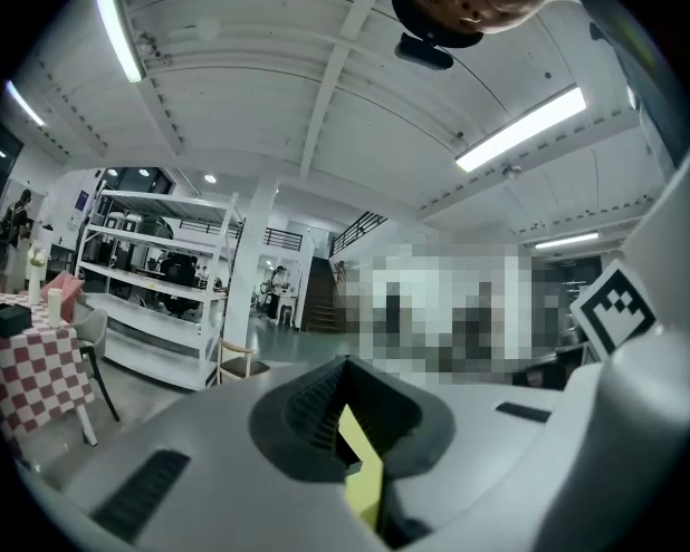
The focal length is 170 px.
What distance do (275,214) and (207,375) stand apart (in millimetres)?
6004

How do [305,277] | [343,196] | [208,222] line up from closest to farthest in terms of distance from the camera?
1. [208,222]
2. [343,196]
3. [305,277]

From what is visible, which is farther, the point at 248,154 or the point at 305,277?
the point at 305,277

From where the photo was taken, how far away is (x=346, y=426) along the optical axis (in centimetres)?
51.6

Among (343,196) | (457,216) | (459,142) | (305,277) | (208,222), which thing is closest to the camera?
(459,142)

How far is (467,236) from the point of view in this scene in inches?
112.88

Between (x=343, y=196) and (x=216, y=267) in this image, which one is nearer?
(x=216, y=267)

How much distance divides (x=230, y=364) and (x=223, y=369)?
3.82 inches

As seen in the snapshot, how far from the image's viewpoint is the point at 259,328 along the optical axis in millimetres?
3100

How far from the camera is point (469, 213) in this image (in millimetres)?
2306

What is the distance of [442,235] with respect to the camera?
2875 millimetres

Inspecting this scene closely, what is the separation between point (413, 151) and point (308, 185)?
1.352 meters

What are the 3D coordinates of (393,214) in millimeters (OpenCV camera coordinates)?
(758, -959, 2467)

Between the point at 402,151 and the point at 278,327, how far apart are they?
12.536 feet

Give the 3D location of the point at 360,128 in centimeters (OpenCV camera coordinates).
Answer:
(15.4, -147.1, 134.2)

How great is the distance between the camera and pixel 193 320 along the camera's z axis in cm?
195.5

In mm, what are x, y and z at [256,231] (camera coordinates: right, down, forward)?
(-1032, -521, 1775)

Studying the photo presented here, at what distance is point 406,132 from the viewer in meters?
1.276

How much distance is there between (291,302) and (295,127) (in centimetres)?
350.6

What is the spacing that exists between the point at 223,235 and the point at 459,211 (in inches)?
125.08

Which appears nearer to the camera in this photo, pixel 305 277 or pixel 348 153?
pixel 348 153

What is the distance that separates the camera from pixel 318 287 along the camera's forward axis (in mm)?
4561

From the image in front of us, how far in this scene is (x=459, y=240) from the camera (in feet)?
9.950
